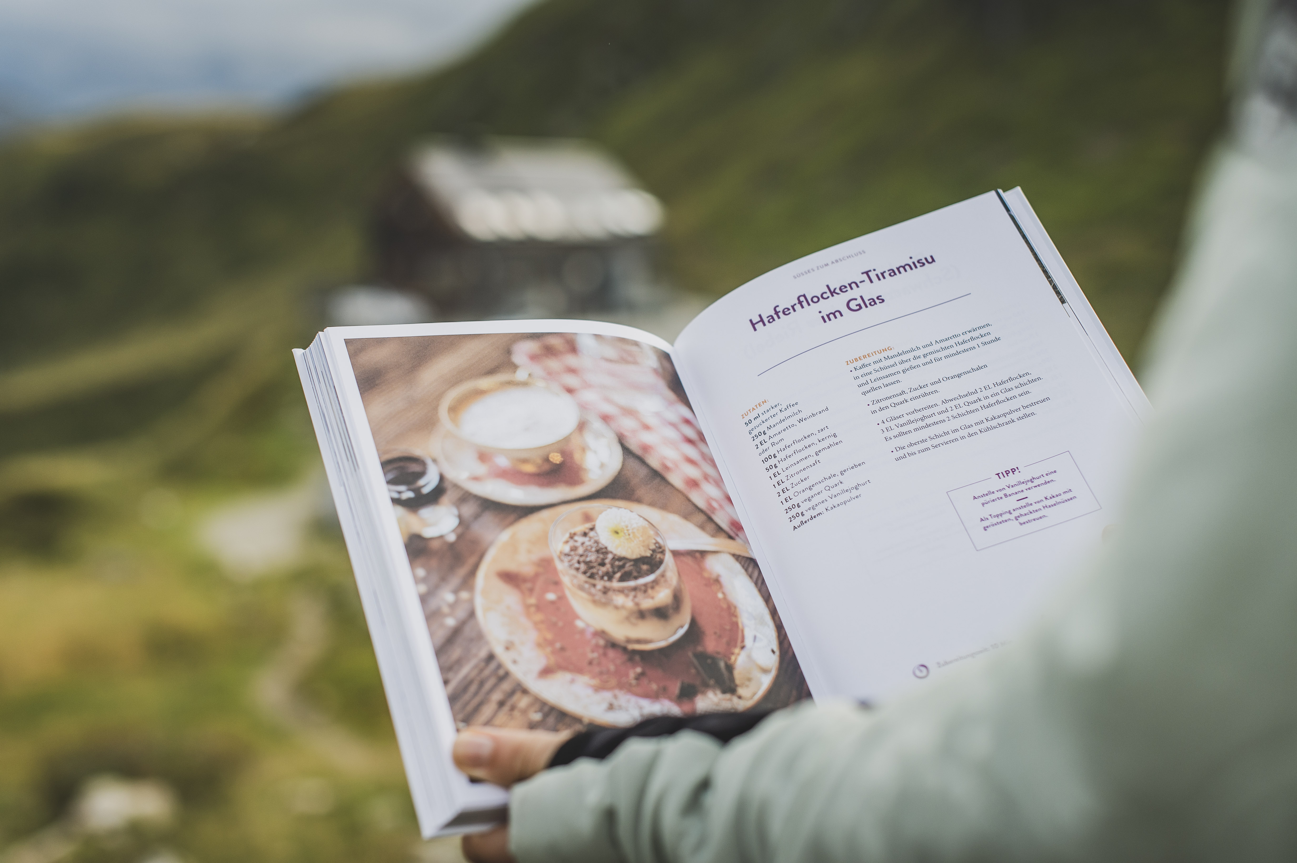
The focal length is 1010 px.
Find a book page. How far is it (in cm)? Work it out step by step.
Pixel: (912, 442)
Edge pixels: (904, 687), (916, 220)
Span in the image = √((916 - 904)² + (687 - 220)²) = 467 px
True span ≈ 21.0 cm
Distance from the camera = focal length · true span / span in the image = 1010 · 21.0 / 467 = 45.4 cm
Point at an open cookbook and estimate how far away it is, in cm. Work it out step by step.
Pixel: (723, 487)
Edge pixels: (359, 585), (1131, 384)
Span in the image = √((1131 - 359)² + (585 - 384)²) = 798 px
True span ≈ 35.3 cm
Distance from the camera = focal length · true span / span in the image = 1010 · 35.3 / 798 = 44.7 cm
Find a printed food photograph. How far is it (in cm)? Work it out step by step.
Pixel: (569, 531)
Edge pixels: (402, 337), (721, 710)
Span in the image = √((721 - 402)² + (710 - 337)²) = 491 px
True span ≈ 21.3 cm
Distance from the camera = focal length · true span / span in the image = 1010 · 21.3 / 491 = 43.8 cm
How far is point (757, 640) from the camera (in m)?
0.43
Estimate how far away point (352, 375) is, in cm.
44.5
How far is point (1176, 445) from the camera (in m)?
0.23
